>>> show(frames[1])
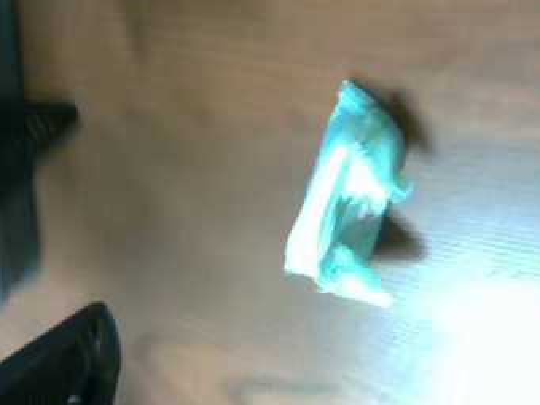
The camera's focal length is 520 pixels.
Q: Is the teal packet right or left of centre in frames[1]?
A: Right
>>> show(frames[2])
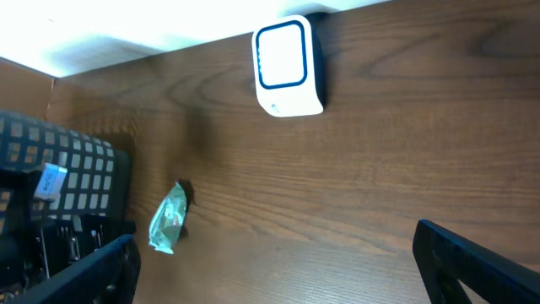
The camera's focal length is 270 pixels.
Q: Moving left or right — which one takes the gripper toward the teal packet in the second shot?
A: Left
